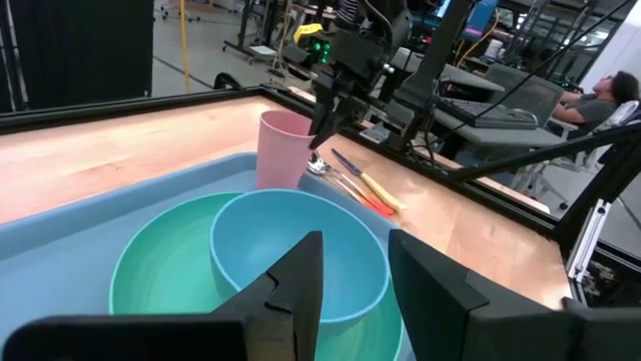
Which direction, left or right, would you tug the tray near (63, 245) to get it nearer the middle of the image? right
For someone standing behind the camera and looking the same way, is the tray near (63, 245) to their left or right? left
